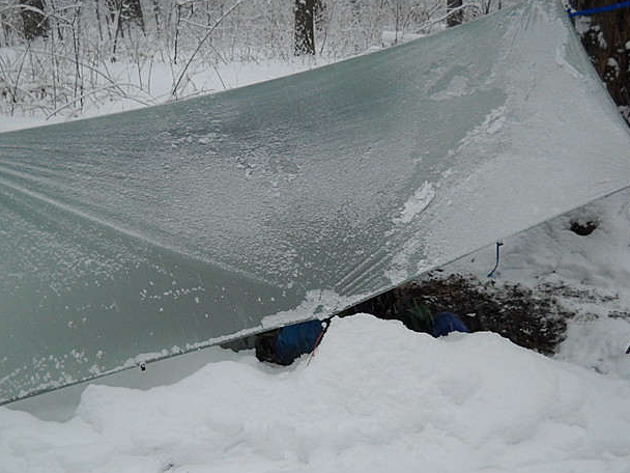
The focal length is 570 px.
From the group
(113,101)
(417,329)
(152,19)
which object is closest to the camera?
(417,329)

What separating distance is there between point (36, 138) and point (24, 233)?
17.1 inches

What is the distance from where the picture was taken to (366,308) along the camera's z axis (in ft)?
9.00

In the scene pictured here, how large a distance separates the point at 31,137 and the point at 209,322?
1.09 m

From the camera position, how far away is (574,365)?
2.15m

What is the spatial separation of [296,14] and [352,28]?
4.59ft

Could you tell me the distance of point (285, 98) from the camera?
8.77 ft

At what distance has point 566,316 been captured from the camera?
2.62 m

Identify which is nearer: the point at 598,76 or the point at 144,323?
the point at 144,323

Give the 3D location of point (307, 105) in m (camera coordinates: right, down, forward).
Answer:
(-0.04, -0.61, 2.67)

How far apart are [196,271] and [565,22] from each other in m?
2.05

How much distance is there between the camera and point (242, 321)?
7.27 feet

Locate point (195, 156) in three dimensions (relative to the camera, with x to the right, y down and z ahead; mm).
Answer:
(-524, -351, 2479)

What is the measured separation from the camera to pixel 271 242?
237 centimetres

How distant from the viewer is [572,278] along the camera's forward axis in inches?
113

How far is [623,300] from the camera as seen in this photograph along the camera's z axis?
8.65 ft

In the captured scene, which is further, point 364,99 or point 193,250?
point 364,99

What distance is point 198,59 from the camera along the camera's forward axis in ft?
21.8

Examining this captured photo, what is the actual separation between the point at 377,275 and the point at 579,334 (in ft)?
2.99

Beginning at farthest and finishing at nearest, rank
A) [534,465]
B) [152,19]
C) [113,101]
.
[152,19], [113,101], [534,465]

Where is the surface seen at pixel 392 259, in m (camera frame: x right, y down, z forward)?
(0.31, 0.09, 2.36)

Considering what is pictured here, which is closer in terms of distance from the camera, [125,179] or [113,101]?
[125,179]

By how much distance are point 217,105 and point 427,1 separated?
9390 mm
